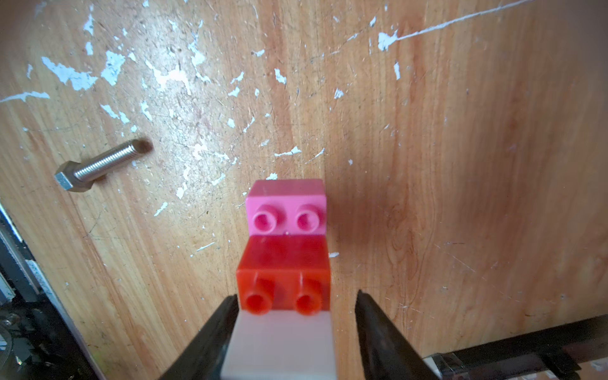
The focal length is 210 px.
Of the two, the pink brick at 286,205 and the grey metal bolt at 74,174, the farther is the grey metal bolt.
